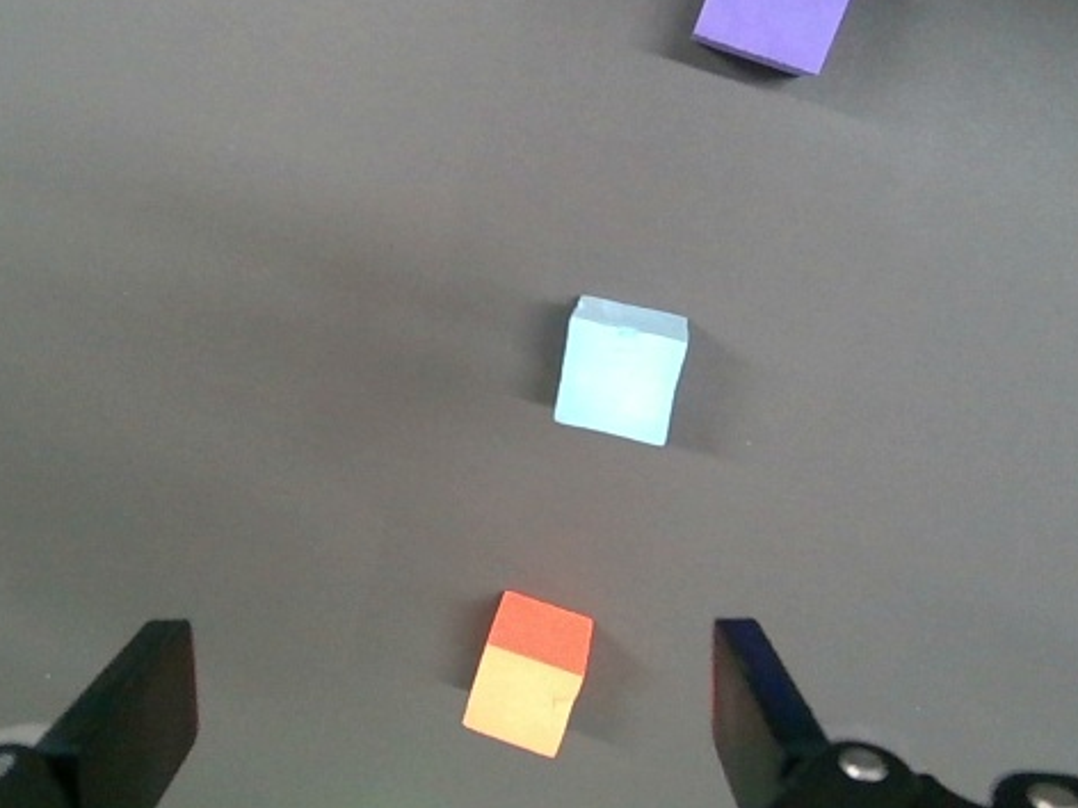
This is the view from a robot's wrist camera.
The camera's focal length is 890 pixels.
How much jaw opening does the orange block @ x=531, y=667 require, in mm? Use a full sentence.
For the orange block @ x=531, y=667, the width is 59 millimeters.
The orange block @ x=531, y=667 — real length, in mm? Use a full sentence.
The longest measurement of the orange block @ x=531, y=667 is around 86 millimeters.
